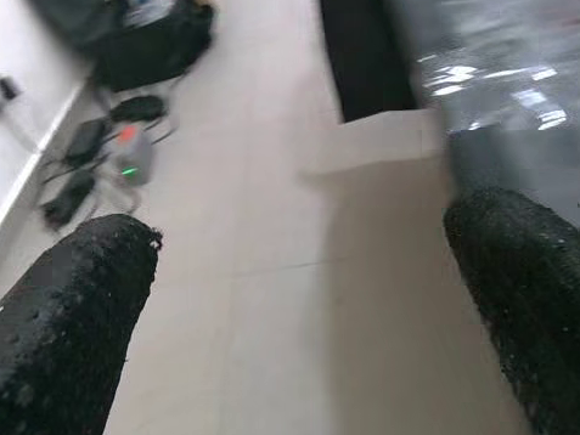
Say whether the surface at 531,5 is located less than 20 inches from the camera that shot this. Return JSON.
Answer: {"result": true}
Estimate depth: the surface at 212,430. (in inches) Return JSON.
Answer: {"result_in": 35}
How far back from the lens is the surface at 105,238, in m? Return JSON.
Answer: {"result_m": 0.08}
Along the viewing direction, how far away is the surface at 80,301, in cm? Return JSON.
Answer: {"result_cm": 7}
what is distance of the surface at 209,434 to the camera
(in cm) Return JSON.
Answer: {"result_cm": 90}
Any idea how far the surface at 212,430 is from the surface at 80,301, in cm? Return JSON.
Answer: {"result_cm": 91}
